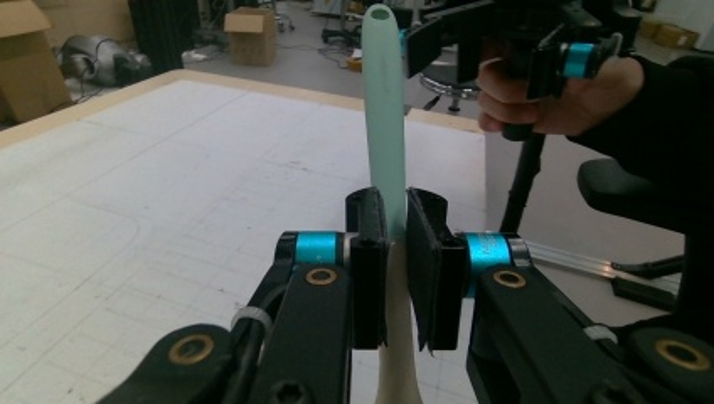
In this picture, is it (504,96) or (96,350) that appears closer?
(96,350)

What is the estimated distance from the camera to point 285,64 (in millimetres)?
2885

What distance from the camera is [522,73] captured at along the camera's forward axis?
0.838 ft

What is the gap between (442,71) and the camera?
4.584ft

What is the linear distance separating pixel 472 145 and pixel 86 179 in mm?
443

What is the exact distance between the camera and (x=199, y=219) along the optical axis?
0.320 meters

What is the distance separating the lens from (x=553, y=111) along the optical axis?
29.0cm

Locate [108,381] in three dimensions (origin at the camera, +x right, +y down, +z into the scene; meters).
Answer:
(-0.138, 0.100, 0.201)

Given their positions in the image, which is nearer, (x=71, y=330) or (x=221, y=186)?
(x=71, y=330)

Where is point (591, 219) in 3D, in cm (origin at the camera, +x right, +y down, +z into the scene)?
(97.1, 7.3, 150.3)

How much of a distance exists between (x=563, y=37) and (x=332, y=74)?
272.2 centimetres

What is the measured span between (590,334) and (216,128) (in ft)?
1.569

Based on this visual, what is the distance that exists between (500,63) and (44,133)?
0.496 metres

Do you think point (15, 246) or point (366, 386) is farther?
point (15, 246)

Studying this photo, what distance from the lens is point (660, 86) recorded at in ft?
0.893

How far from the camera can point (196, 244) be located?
11.56 inches

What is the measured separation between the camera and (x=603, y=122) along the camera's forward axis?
29.2 cm

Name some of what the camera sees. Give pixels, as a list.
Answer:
- green stick (386, 108)
